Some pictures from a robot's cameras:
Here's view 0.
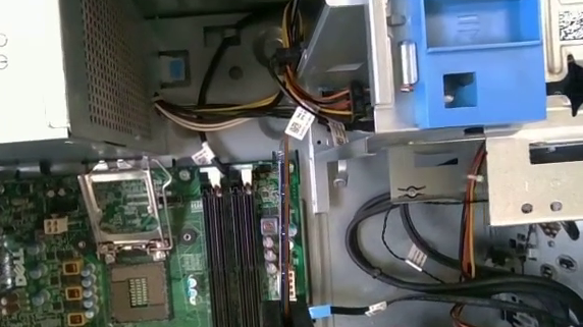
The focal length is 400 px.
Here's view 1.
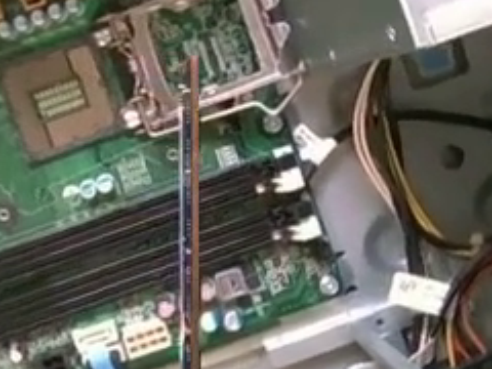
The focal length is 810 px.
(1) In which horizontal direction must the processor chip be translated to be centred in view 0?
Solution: Right
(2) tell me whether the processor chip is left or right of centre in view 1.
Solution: Left
